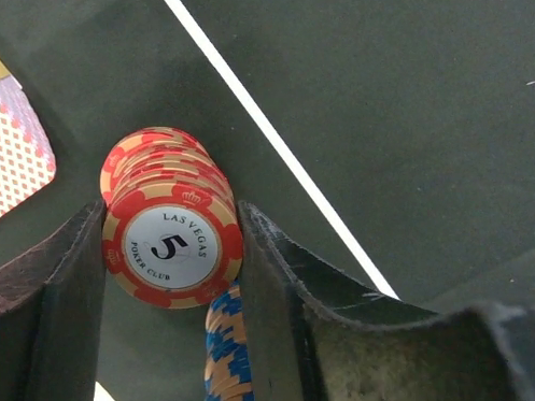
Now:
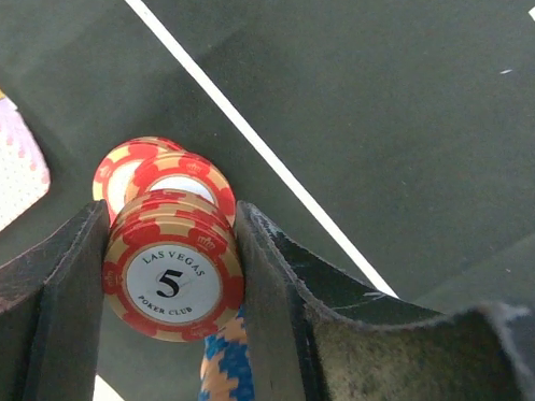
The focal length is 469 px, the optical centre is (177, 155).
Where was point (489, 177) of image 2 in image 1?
[503, 188]
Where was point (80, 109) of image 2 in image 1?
[91, 93]
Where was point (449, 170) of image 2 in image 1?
[465, 178]
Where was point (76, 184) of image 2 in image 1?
[82, 171]
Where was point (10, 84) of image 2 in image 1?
[16, 61]
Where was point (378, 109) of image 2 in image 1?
[401, 112]
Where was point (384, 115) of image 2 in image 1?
[407, 119]
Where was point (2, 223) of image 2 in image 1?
[1, 209]
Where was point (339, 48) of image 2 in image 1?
[368, 48]
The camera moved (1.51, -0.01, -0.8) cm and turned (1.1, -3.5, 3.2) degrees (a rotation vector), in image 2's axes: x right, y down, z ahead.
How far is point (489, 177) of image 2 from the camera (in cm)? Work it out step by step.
In image 1: (503, 188)
Lens distortion: small
Corrected for the turn = (503, 188) rotated by (-1.1, 3.5, -3.2) degrees = (550, 179)
Shift in x = 550 - 489 = 61 px
Pixels from centre = 550 - 177 = 373 px
Depth = (focal length * move right - pixels from centre * move ahead) / shift = (469 * 1.51 - 373 * (-0.8)) / 61 = (708.19 - (-298.4)) / 61 = 1006.59 / 61 = 16.5 cm
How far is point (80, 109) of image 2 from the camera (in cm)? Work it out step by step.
In image 1: (91, 93)
Lens distortion: small
Corrected for the turn = (91, 93) rotated by (-1.1, 3.5, -3.2) degrees = (117, 107)
Shift in x = 117 - 80 = 37 px
Pixels from centre = 117 - 177 = -60 px
Depth = (focal length * move right - pixels from centre * move ahead) / shift = (469 * 1.51 - (-60) * (-0.8)) / 37 = (708.19 - 48) / 37 = 660.19 / 37 = 17.8 cm
